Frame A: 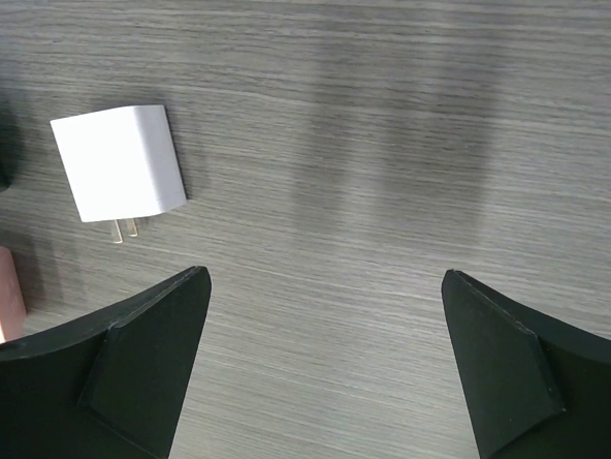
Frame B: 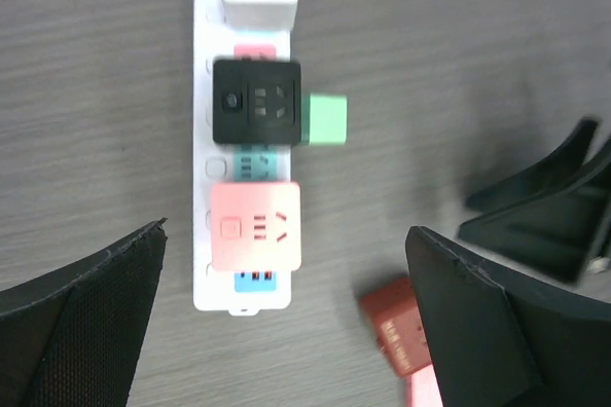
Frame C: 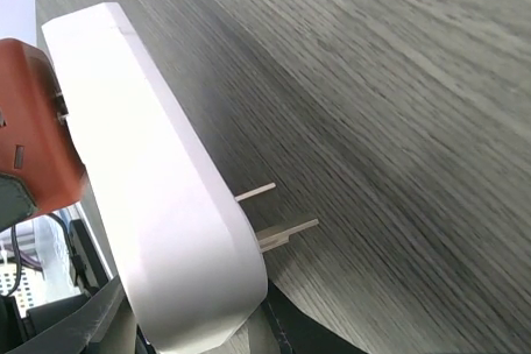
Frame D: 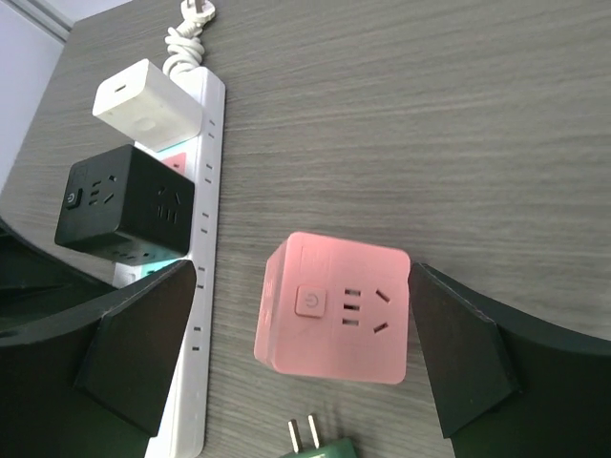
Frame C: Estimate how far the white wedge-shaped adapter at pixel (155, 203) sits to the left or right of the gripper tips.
Left by 0.9 cm
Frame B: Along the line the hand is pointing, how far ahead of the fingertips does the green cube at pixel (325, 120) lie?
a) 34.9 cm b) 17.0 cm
b) 17.0 cm
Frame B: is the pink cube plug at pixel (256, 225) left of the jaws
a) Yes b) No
a) Yes
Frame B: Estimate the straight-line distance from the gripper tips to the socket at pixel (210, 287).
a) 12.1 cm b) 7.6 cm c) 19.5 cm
c) 19.5 cm
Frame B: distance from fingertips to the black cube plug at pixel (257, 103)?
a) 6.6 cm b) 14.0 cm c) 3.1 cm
b) 14.0 cm
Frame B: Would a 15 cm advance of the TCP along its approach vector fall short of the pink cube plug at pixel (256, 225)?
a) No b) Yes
a) No
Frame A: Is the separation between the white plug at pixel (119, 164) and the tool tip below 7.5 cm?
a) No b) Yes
a) No
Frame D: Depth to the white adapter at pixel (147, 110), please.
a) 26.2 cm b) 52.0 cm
a) 26.2 cm
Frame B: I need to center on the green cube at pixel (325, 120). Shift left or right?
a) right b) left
a) right
